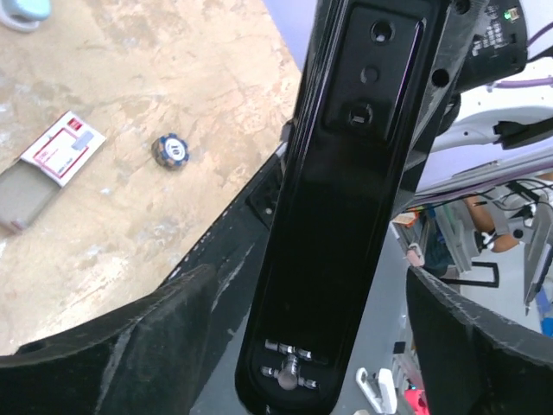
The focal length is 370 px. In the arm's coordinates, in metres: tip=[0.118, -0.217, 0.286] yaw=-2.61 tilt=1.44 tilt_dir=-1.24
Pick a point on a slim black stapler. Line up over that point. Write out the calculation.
Slim black stapler: pixel (339, 216)
Where the gripper would land: (20, 337)
Gap right in the image ~ -0.028 m (as if seen from straight overhead; perspective puts the point's pixel right of the landing spot)
Gap up in the image ~ 0.004 m
Image right, in the arm's axes = (cos(yaw), sin(yaw)) = (cos(-2.61), sin(-2.61)) = (-0.862, -0.507)
Image up, in the arm's axes = (-sin(yaw), cos(yaw)) = (0.507, -0.862)
Move = gap right * image right + gap up * image up = -0.028 * (-0.862, -0.507) + 0.004 * (0.507, -0.862) = (0.026, 0.011) m
Target = tip + move = (0.118, -0.217) + (0.026, 0.011) = (0.144, -0.206) m
Distance to move = sqrt(0.026**2 + 0.011**2) = 0.028 m
Lined up already (within 0.02 m)? 0.028 >= 0.02, so no
